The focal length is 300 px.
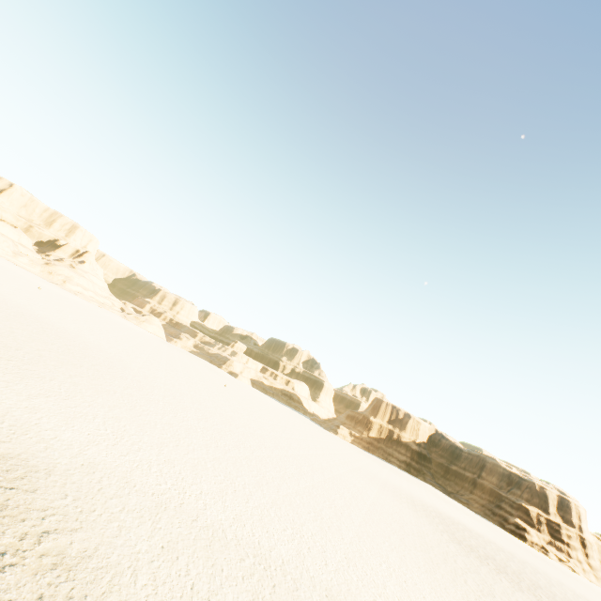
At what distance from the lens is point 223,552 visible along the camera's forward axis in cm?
842

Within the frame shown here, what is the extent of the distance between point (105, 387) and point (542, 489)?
90450 mm

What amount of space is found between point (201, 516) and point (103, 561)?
3.88 m

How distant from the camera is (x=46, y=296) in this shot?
47.1m

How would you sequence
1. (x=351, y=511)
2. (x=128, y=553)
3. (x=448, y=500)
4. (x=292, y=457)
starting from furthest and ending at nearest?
(x=448, y=500), (x=292, y=457), (x=351, y=511), (x=128, y=553)

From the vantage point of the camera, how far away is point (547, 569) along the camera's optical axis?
41625 mm

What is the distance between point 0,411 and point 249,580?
9.09m

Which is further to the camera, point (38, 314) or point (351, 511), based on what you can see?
point (38, 314)

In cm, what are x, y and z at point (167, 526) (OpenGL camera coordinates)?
(-366, -622, -827)

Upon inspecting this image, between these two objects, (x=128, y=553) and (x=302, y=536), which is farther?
(x=302, y=536)

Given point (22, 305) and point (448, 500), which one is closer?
point (22, 305)

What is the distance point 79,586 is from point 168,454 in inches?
314

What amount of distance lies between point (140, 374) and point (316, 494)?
702 inches

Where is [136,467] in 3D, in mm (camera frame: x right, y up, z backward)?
(-5730, -5829, -10508)

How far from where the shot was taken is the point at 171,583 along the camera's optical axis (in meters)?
6.49

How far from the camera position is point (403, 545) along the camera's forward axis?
17906 millimetres

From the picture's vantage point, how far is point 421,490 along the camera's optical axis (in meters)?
58.1

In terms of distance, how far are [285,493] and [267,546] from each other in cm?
629

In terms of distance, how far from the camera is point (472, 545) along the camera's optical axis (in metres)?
30.0

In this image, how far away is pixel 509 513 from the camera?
65.0 meters

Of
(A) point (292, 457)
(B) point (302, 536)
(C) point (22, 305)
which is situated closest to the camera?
(B) point (302, 536)

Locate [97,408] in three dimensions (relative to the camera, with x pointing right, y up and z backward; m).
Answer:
(-9.37, -4.95, -13.84)

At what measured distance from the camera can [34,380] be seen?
1312 cm
